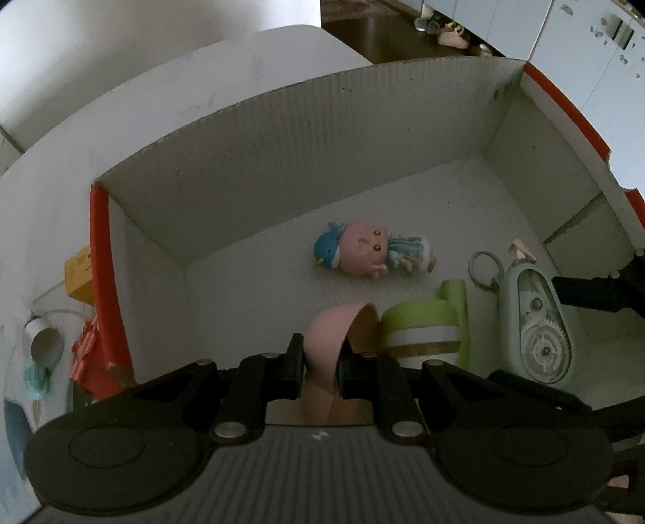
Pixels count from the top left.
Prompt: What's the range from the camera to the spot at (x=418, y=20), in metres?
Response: 1.443

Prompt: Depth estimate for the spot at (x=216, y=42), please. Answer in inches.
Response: 28.9

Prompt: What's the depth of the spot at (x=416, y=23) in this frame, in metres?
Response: 1.457

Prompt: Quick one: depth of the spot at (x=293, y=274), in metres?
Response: 0.184

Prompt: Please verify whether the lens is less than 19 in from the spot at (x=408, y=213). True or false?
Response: true

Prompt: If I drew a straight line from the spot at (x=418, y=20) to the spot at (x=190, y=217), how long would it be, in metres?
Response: 2.204

